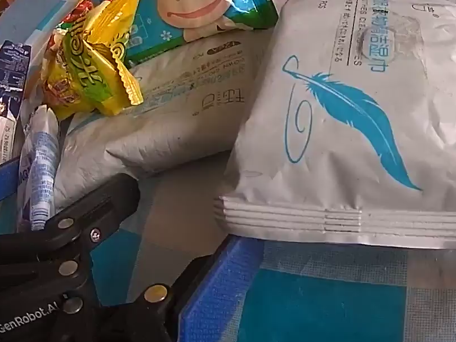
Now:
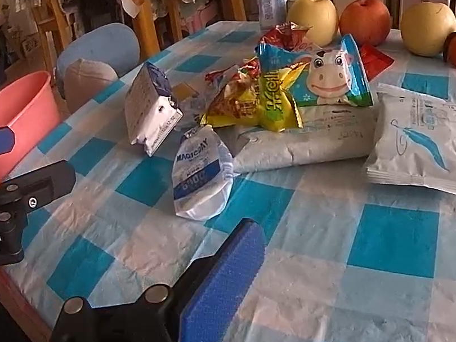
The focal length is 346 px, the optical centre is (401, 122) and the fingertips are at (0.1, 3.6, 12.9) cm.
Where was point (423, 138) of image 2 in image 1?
[355, 104]
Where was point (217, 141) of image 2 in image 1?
[36, 159]
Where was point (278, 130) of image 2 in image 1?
[114, 114]
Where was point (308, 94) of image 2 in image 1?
[167, 30]
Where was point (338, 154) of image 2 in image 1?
[188, 150]
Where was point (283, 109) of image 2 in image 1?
[105, 79]
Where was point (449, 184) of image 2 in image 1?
[423, 224]
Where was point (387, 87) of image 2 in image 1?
out of view
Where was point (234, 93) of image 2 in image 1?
[47, 71]
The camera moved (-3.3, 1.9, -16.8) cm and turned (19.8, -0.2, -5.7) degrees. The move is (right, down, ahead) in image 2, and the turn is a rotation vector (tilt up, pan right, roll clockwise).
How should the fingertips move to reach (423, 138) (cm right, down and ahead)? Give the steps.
Match in image 1: (355, 104)
Lens distortion: small
Without the rotation = (355, 104) rotated by (-19.8, 0.2, 5.7) degrees = (350, 222)
Parallax in y = 222 - 138 = 84 px
Pixels from centre = 222 - 122 = 100 px
Depth = (focal length * move down - pixels from centre * move ahead) / parallax = (346 * 1.9 - 100 * (-16.8)) / 84 = (657.4 - (-1680)) / 84 = 2337.4 / 84 = 27.8 cm
Right of the camera = (x - centre x) * depth / focal length = (423 - 401) * 27.8 / 346 = 1.8 cm
Down from the camera = (y - centre y) * depth / focal length = (138 - 122) * 27.8 / 346 = 1.3 cm
From the fingertips = (right, down, depth) - fingertips = (1.8, 1.3, 27.8) - (0.1, 3.6, 12.9) = (1.7, -2.3, 14.9) cm
Is that point where the fingertips would close? no
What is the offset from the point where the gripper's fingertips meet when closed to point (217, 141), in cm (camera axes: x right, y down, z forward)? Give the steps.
Match in image 1: (36, 159)
Lens distortion: too large to triangulate
Depth by eye ~ 25.7 cm
Right of the camera ~ -15.2 cm
Down from the camera ~ 1.5 cm
From the fingertips = (right, down, depth) - fingertips = (-15.2, 1.5, 25.7) - (0.1, 3.6, 12.9) = (-15.3, -2.1, 12.8) cm
Is that point where the fingertips would close? no
